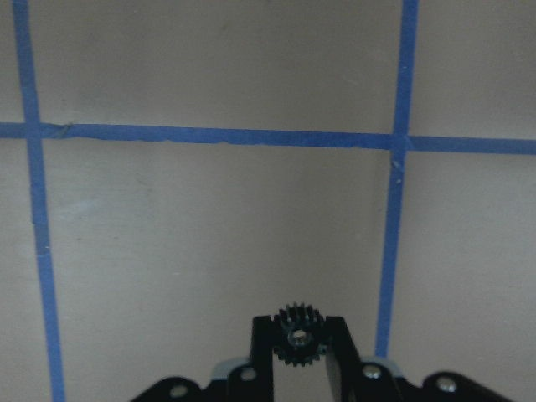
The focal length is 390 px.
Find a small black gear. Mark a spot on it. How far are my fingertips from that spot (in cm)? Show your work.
Where the fingertips would meet: pixel (298, 341), depth ≈ 16.0 cm
Small black gear: pixel (302, 343), depth ≈ 14.8 cm
Forward = object depth - fingertip depth = 14.8 - 16.0 = -1.2 cm
Right of the fingertips ≈ 0.1 cm
Down from the fingertips ≈ -0.3 cm
Distance = √(forward² + right² + down²) = √((-1.2)² + 0.1² + (-0.3)²) = 1.2 cm
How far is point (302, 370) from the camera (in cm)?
29.0
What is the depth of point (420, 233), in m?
0.269
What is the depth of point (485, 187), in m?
0.263
